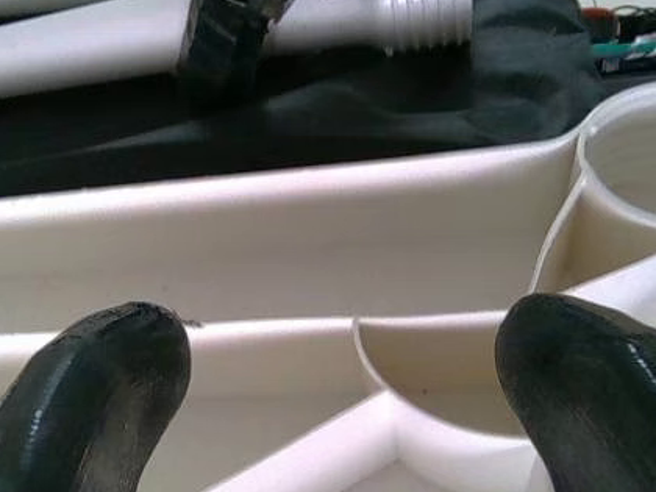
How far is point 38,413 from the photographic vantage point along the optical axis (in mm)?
61

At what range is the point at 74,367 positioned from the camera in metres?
0.068

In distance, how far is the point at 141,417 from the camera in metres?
0.079

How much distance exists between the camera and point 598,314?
3.25 inches

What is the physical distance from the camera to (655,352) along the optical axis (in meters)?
0.072

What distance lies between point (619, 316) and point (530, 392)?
0.019 metres

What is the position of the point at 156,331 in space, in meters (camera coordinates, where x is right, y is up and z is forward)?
(-0.024, -0.012, 0.088)

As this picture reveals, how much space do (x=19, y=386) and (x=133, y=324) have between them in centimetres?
2.0

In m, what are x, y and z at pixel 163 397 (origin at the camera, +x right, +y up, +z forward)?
(-0.024, -0.022, 0.090)

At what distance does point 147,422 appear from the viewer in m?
0.083

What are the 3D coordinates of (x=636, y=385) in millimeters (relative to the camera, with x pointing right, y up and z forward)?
(33, -15, 69)

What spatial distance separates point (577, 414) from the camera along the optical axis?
8.0 cm

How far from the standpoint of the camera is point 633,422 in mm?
68

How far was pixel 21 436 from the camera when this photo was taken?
58 millimetres

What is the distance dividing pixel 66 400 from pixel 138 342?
0.019 metres
